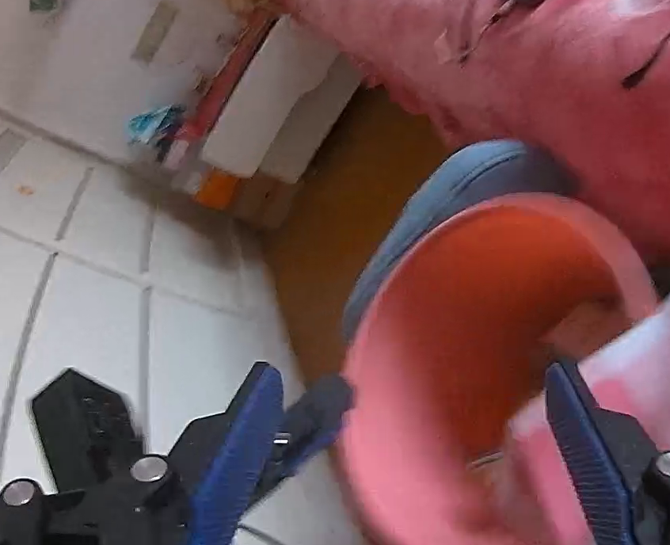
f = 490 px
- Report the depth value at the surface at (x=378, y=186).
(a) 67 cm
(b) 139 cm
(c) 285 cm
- b
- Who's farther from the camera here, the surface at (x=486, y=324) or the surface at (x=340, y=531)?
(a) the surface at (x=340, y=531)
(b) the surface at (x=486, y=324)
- a
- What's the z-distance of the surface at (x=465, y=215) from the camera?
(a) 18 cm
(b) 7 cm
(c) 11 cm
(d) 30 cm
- d
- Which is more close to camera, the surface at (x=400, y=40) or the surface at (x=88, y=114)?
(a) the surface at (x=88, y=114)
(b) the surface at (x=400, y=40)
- b
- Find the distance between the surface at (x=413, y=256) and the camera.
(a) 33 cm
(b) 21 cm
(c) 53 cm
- a
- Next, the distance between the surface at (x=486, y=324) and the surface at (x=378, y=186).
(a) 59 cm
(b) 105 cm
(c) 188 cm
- b
